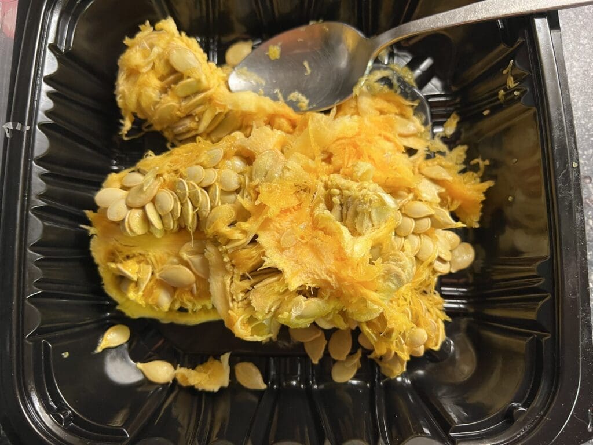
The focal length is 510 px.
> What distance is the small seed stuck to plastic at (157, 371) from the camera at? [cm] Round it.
23 centimeters
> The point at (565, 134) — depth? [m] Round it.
0.20 meters
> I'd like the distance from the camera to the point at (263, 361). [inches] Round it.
9 inches
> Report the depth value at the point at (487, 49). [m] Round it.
0.23 meters
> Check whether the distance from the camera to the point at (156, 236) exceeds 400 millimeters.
No
